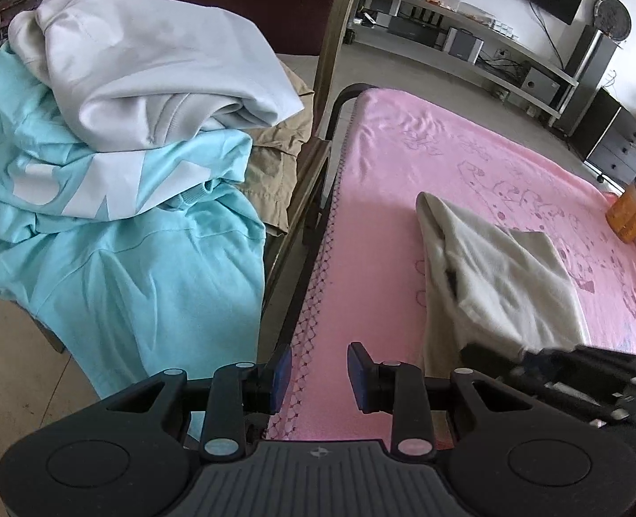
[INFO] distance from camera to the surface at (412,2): 157.0 centimeters
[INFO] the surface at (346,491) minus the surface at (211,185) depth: -15.6 centimeters
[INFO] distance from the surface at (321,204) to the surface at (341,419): 22.6 centimeters
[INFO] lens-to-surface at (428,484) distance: 4.7 centimeters
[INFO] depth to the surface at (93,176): 15.6 centimeters
